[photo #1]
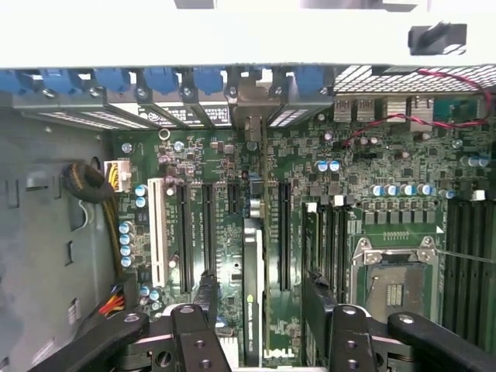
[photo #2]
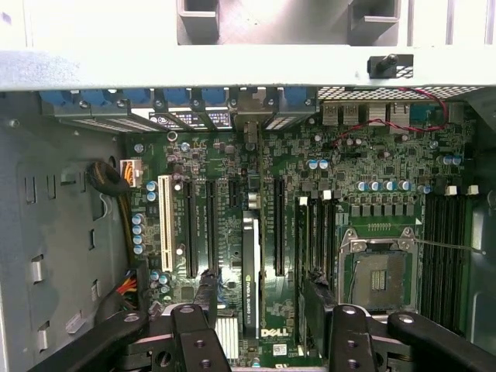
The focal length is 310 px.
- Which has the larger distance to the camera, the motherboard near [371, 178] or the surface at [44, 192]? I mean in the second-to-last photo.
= motherboard near [371, 178]
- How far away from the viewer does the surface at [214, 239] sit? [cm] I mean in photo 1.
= 25
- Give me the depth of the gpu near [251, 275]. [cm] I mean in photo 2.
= 22
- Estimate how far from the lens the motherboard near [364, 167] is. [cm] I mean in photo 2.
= 28
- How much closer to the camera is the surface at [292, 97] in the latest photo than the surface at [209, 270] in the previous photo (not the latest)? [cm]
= 10
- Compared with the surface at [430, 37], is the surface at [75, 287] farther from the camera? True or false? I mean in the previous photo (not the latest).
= True
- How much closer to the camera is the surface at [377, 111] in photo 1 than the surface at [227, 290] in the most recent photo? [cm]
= 6
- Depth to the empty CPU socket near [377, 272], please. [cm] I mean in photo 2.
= 29
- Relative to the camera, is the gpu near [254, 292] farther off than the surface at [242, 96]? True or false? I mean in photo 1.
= True
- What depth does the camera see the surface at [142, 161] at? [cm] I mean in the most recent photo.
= 28
